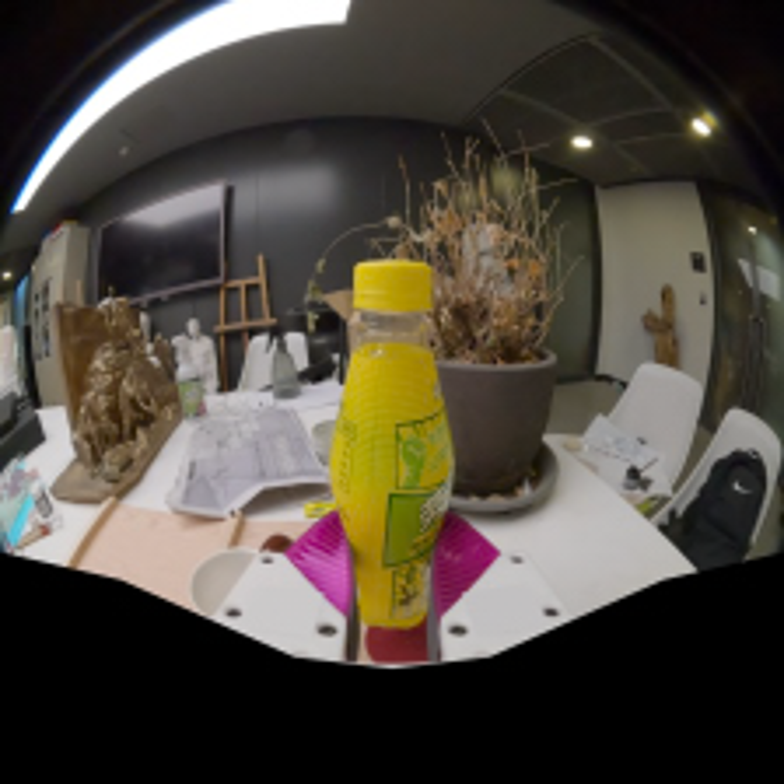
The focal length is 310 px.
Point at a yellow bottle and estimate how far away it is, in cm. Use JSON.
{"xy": [390, 460], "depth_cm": 10.0}
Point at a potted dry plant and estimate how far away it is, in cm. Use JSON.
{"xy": [505, 404], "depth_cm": 34.5}
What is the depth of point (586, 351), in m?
3.267
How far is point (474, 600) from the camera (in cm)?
7.4
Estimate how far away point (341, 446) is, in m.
0.108
